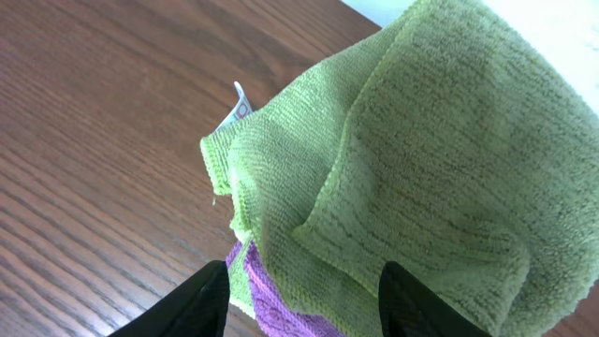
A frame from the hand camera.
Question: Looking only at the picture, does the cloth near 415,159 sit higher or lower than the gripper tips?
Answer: higher

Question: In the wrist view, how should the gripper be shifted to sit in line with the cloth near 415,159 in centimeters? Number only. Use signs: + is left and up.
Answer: -4.9, 1.9

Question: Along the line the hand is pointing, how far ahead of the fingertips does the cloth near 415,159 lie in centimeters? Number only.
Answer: 4.8

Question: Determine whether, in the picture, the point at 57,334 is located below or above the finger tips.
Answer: below

